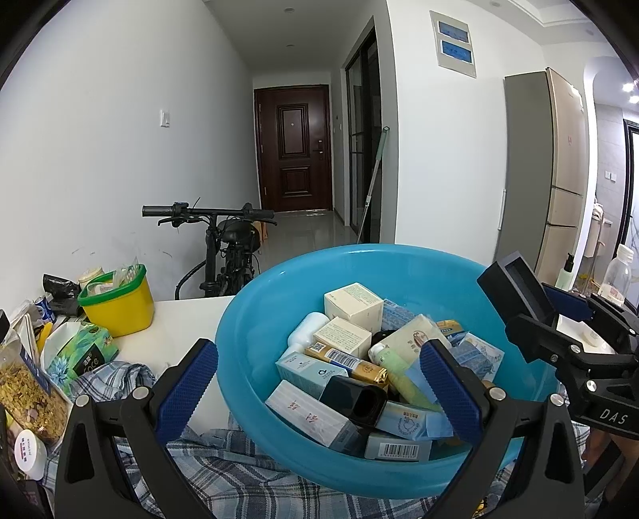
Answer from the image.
How far away from the viewer does point (435, 153) sit? A rough figure will do. -> approx. 128 cm
depth from camera for point (336, 304)
A rough figure will do. -> approx. 30 cm
From where this photo was taken, how far away is point (453, 134)? A rough figure will do. -> approx. 121 cm
Distance of point (446, 188) from the lens? A rough figure will do. -> approx. 138 cm
From the camera, how far is point (449, 282)? A rough figure will do. -> approx. 32 cm
Estimate the distance between the camera and point (342, 112). A rough figure will do. -> approx. 271 cm
how far away is point (349, 211) from the camera in this shot
A rough figure will do. -> approx. 323 cm
